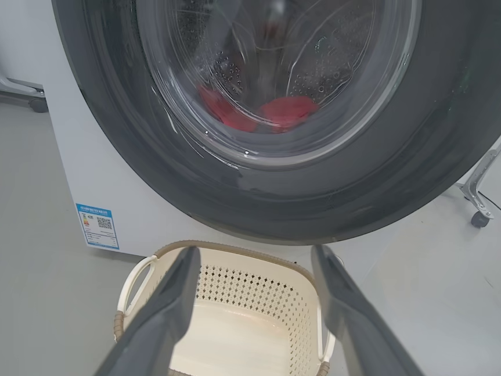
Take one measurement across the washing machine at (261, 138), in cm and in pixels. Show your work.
Real size ~ 53.7 cm
Endpoints: (56, 138), (496, 138)
Apparent size = 496 - 56 = 440 px
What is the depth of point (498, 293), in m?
0.699
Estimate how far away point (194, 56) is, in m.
0.376
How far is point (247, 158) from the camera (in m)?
0.375
